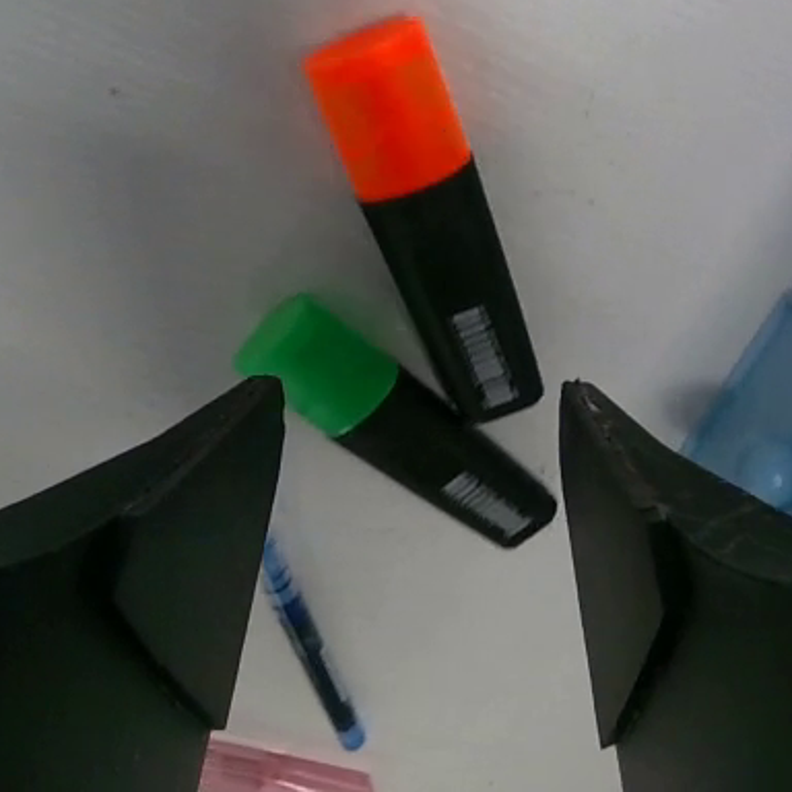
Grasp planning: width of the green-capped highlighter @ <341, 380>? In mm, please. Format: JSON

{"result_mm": 25}

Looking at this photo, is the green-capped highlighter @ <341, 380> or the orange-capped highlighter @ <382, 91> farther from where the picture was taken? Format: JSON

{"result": "green-capped highlighter"}

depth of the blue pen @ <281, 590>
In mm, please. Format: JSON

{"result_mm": 247}

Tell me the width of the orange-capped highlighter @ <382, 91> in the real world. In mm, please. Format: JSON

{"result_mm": 26}

